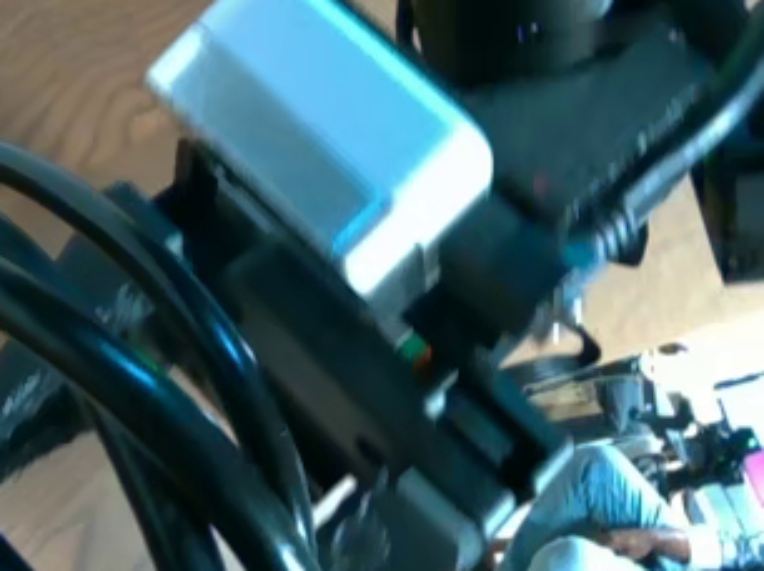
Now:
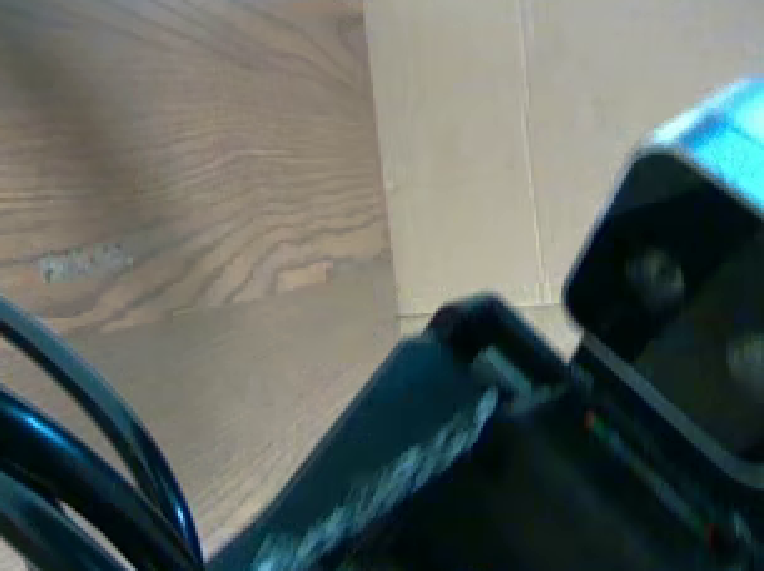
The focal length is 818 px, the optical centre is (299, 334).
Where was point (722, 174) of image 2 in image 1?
moved
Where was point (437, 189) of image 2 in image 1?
out of view
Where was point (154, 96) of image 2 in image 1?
out of view
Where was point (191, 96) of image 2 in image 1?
out of view
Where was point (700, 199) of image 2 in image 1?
moved
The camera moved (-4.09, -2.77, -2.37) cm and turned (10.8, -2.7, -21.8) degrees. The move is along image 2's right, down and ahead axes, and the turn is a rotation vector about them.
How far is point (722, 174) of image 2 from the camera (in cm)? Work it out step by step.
In image 1: it moved, so can't triangulate
Depth by eye ≈ 9.8 cm
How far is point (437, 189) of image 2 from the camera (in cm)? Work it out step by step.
In image 1: out of view, so can't triangulate
Depth by eye ≈ 92.3 cm
